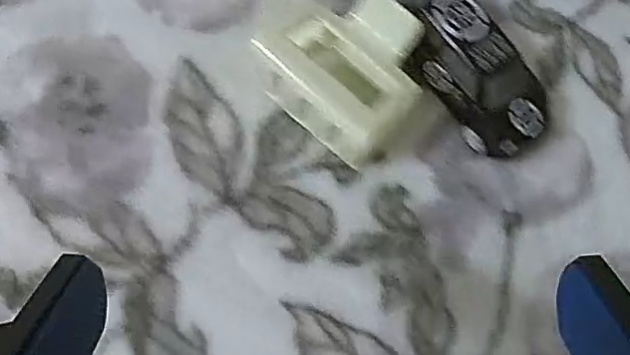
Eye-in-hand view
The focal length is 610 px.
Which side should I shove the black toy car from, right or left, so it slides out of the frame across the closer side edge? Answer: left
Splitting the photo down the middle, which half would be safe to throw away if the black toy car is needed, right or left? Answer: left
